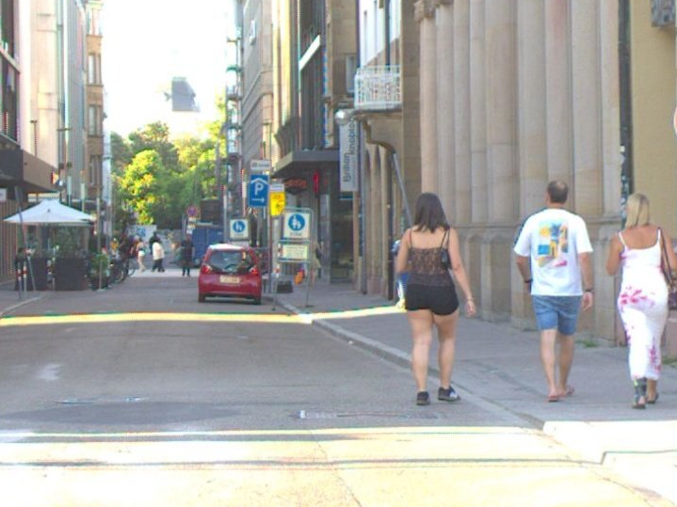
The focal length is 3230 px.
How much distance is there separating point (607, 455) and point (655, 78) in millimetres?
15870

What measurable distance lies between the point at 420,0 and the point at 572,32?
2793cm

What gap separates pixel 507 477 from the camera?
18.3 metres

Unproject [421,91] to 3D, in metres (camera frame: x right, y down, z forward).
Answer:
(1.87, -3.63, 72.85)

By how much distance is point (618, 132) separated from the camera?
39262mm

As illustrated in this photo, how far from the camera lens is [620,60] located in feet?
129

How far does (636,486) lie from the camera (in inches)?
692

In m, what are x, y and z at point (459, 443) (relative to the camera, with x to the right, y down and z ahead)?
(0.79, 1.23, 20.99)

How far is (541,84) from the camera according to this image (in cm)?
4951

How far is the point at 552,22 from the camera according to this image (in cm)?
4540

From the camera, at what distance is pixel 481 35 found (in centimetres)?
5624

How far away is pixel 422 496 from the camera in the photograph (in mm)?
17157

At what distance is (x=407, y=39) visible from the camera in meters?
77.7

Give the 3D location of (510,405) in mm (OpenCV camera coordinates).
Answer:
(1353, 1193, 25386)
